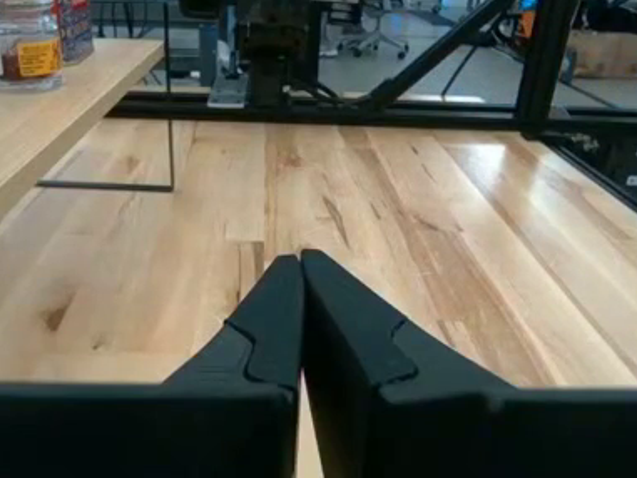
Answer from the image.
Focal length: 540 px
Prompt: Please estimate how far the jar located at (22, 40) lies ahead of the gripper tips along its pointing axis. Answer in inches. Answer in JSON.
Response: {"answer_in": 8.5}

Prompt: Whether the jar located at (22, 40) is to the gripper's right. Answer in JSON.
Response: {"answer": false}

